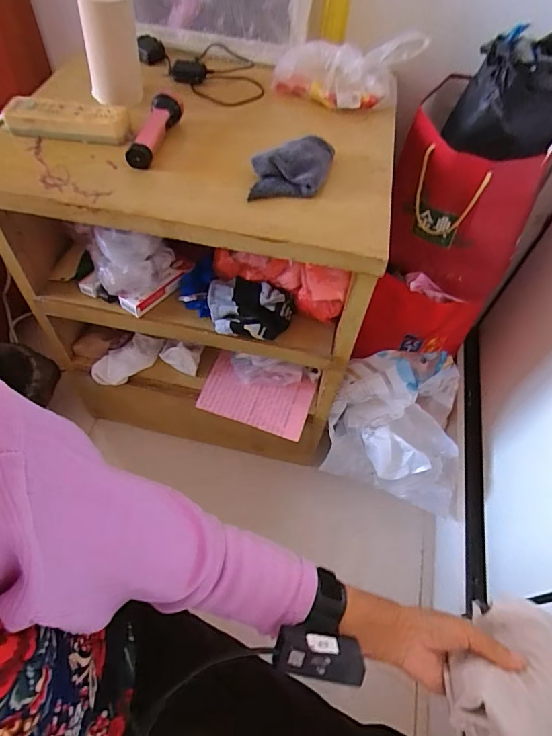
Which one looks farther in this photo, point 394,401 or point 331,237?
point 394,401

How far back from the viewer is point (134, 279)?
2.292ft

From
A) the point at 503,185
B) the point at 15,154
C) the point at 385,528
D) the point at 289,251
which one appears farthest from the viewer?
the point at 385,528

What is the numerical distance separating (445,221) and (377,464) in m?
0.455

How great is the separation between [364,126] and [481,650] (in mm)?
663

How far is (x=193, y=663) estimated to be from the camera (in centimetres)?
48.6

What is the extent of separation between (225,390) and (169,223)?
1.364 feet

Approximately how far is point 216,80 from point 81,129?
0.261m

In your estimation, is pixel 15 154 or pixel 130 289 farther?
pixel 130 289

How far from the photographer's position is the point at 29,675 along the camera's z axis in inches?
8.25

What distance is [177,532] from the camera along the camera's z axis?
11.92 inches

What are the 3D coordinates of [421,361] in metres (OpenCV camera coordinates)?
(0.268, -0.013, 0.847)

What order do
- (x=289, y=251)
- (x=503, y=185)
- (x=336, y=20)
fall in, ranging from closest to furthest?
1. (x=289, y=251)
2. (x=503, y=185)
3. (x=336, y=20)

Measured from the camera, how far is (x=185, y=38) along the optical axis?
2.497 ft

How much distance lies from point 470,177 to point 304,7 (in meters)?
0.370

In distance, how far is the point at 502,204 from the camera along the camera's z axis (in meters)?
0.686

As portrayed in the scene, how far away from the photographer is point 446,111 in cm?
77.1

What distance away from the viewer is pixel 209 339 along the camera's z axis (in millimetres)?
732

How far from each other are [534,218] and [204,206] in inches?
27.90

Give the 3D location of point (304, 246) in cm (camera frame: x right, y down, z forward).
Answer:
(3.2, -14.1, 52.5)

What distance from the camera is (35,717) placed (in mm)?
232

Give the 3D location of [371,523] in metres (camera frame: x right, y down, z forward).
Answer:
(0.215, 0.352, 1.040)

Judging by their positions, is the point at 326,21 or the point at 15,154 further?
the point at 326,21
